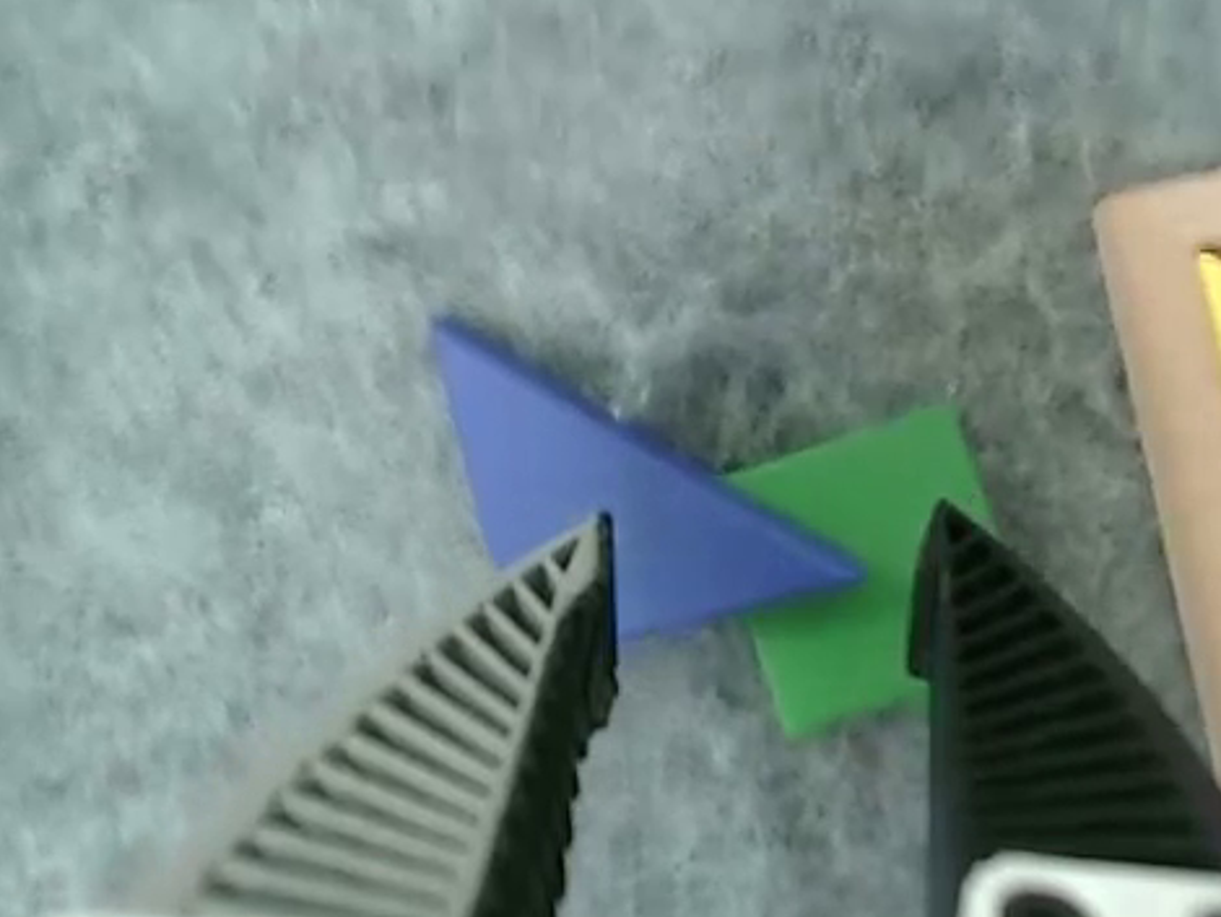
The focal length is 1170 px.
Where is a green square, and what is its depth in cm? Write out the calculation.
Pixel: (866, 487)
Edges: (826, 442), (915, 702)
Apparent size = sqrt((915 - 826)**2 + (702 - 442)**2) = 275 px
Physical size ~ 3.7 cm
Distance from the camera = focal length * physical size / apparent size = 1170 * 3.7 / 275 = 15.7 cm
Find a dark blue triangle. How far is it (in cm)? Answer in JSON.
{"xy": [705, 557], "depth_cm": 14.8}
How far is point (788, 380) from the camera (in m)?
0.168
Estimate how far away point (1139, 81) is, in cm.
17.2
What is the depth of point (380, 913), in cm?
7.6
